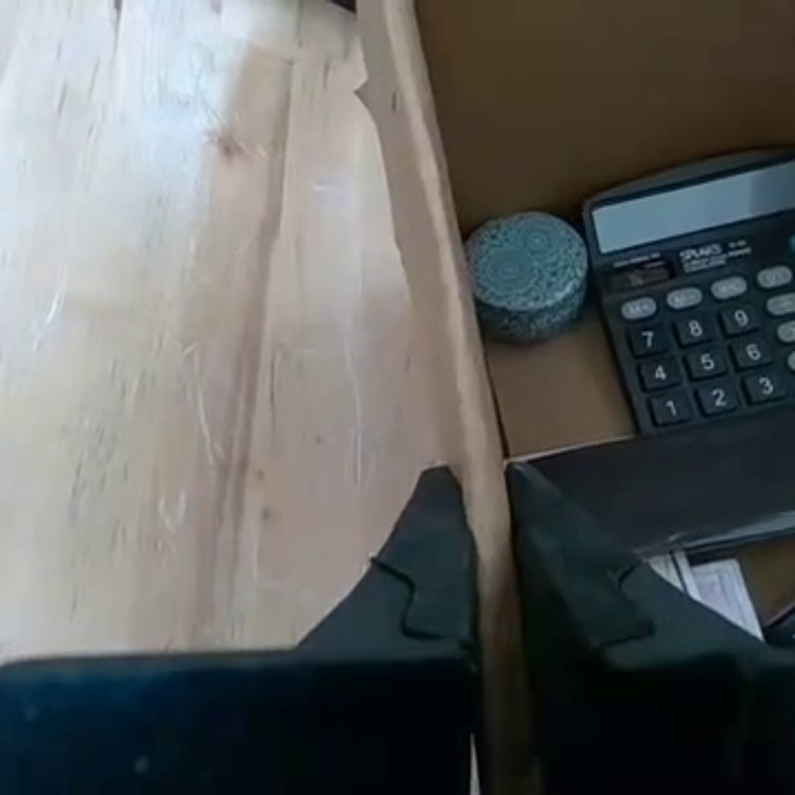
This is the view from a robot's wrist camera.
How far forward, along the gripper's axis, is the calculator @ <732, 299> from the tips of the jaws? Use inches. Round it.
5 inches.
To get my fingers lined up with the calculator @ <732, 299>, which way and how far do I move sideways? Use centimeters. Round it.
Right by 9 centimeters.
